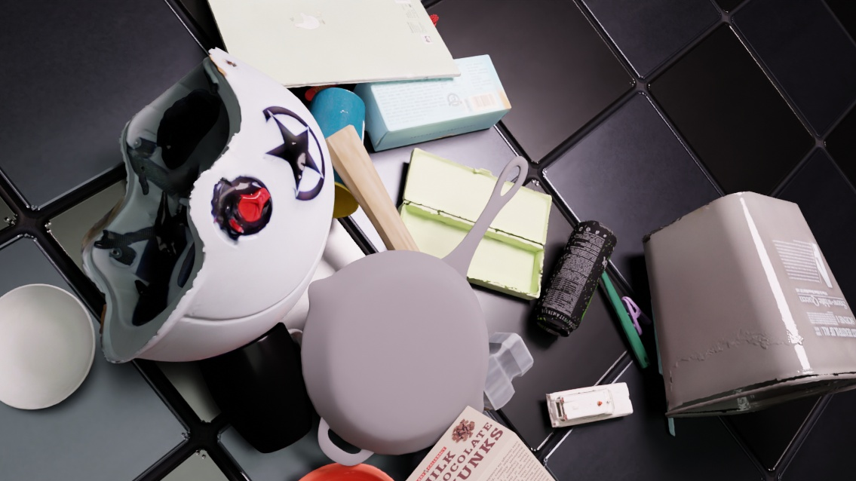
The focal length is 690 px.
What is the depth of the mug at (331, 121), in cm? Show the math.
Edges: (325, 88), (352, 213)
Actual size ≈ 13.5 cm
Size in pixels = sqrt((352 - 325)^2 + (213 - 88)^2) = 128 px
Depth = focal length * actual size / size in pixels = 690 * 13.5 / 128 = 72.8 cm
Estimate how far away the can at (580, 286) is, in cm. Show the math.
Edges: (600, 222), (550, 333)
Actual size ≈ 14.1 cm
Size in pixels = sqrt((600 - 550)^2 + (333 - 222)^2) = 122 px
Depth = focal length * actual size / size in pixels = 690 * 14.1 / 122 = 79.7 cm
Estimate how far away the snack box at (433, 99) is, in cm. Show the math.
Edges: (365, 123), (503, 86)
Actual size ≈ 16.6 cm
Size in pixels = sqrt((503 - 365)^2 + (123 - 86)^2) = 143 px
Depth = focal length * actual size / size in pixels = 690 * 16.6 / 143 = 80.1 cm
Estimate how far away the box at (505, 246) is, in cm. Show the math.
Edges: (399, 206), (544, 254)
Actual size ≈ 17.6 cm
Size in pixels = sqrt((544 - 399)^2 + (254 - 206)^2) = 153 px
Depth = focal length * actual size / size in pixels = 690 * 17.6 / 153 = 79.4 cm
